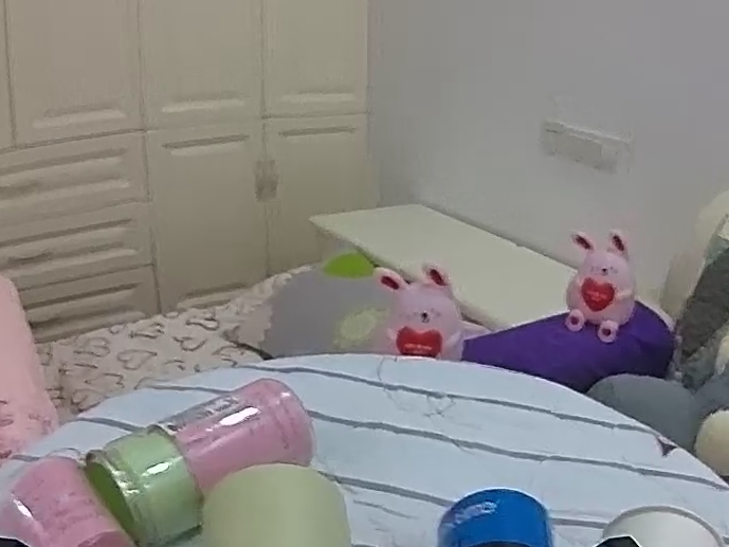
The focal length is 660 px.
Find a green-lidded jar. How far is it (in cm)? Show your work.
Location: (143, 478)
Opposite edges: (120, 439), (173, 542)
Span in the image = sqrt((173 - 120)^2 + (542 - 439)^2) = 116 px
Actual span ≈ 6.4 cm
Distance from the camera = focal length * actual span / span in the image = 660 * 6.4 / 116 = 36.4 cm
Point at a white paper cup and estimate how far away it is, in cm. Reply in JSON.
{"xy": [678, 540], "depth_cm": 26.9}
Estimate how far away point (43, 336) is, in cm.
193.8
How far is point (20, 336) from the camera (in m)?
1.193
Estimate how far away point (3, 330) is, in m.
1.184
